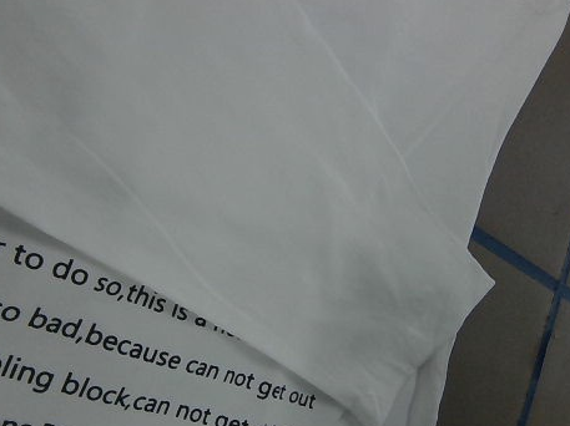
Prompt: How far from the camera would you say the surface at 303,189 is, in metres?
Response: 0.31 metres

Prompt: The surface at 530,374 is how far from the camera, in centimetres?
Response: 45 centimetres

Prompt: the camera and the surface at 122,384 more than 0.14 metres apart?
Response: yes

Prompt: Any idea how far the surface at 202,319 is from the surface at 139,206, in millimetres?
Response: 65 millimetres

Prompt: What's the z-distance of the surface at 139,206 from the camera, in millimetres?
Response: 261 millimetres

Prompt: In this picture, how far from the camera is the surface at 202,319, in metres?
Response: 0.28 metres

